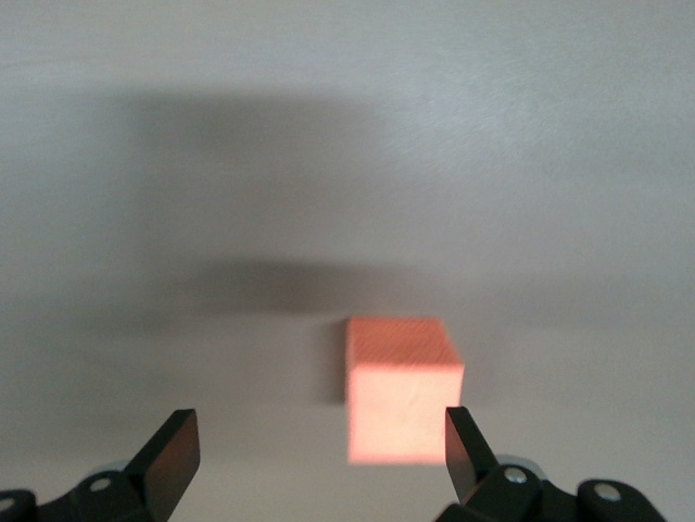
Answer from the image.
Relative to my fingertips, how far to the side is the orange block at 404,377? A rough figure will do.
right 4 centimetres
how far ahead along the gripper direction is the orange block at 404,377
A rough figure will do.
around 7 centimetres
